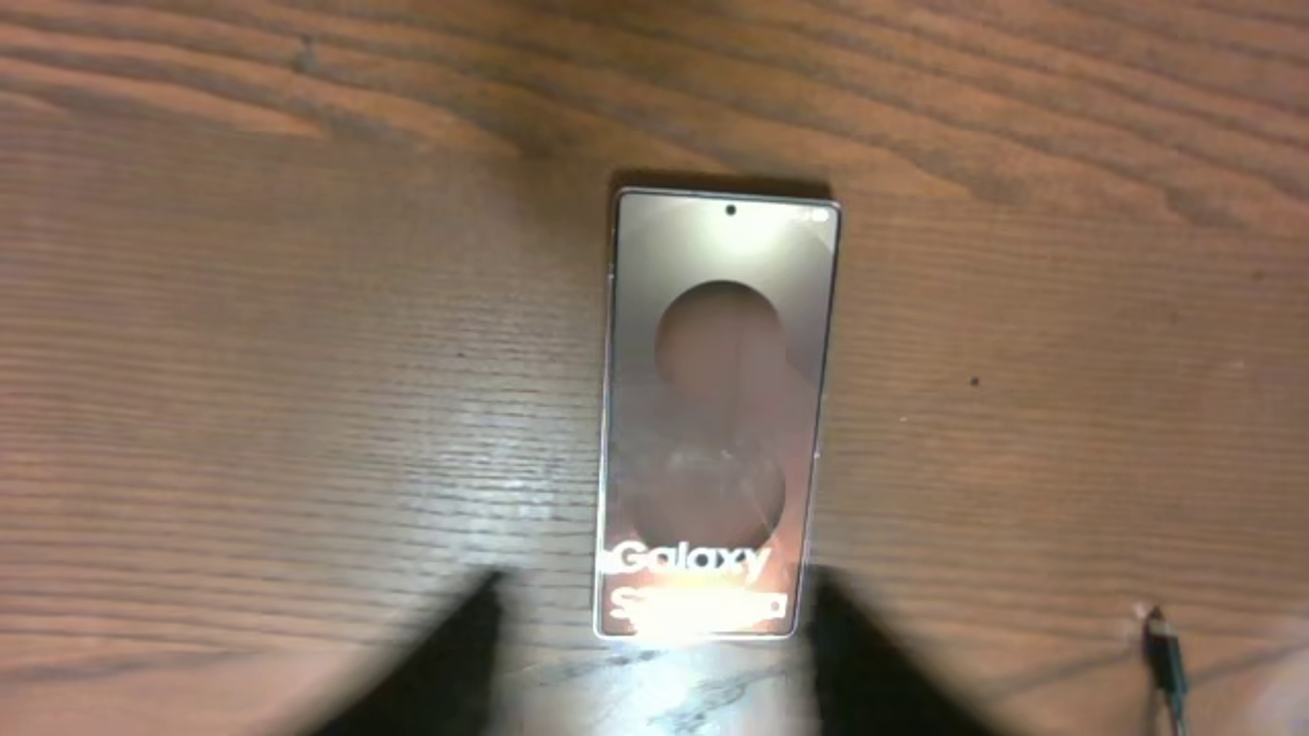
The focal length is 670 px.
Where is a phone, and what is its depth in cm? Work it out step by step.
Pixel: (725, 256)
Edge pixels: (698, 637), (728, 194)
Apparent size = √((728 - 698)² + (637 - 194)²) = 444 px
Physical size ≈ 16.2 cm
Depth = focal length × physical size / apparent size = 670 × 16.2 / 444 = 24.4 cm
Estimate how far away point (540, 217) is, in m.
0.22
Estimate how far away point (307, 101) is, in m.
0.21
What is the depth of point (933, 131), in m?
0.23
